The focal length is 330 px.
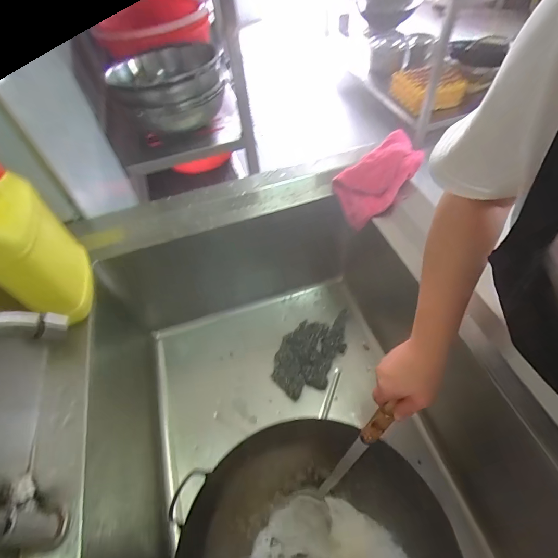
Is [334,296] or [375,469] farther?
[334,296]

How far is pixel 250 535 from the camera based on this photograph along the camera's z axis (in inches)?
21.06

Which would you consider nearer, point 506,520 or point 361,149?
point 506,520

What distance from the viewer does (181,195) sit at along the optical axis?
635 mm

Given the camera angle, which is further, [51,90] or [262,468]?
[51,90]

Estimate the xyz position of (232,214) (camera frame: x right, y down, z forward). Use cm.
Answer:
(-8.9, -12.3, 63.6)

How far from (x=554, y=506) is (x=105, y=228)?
820mm

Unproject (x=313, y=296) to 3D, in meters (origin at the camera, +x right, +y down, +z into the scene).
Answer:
(0.087, 0.044, 0.838)

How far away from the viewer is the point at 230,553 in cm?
52.0

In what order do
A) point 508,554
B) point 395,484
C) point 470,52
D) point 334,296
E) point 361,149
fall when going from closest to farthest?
point 508,554
point 395,484
point 361,149
point 334,296
point 470,52

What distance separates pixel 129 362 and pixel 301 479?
0.44 m

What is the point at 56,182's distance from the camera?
1.860 ft

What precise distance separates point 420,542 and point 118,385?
629 mm

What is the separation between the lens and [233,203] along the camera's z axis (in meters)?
0.64

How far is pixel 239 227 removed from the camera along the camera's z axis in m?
0.63

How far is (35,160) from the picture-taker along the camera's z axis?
0.53 meters

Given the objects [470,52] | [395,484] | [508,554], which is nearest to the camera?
[508,554]

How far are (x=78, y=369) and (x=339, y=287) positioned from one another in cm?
56.7

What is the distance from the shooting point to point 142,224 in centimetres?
61.4

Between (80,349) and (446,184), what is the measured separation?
1.956ft

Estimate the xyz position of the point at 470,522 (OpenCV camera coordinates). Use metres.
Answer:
(0.271, 0.344, 0.470)

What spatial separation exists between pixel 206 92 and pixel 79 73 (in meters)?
0.41

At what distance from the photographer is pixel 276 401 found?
0.70 metres
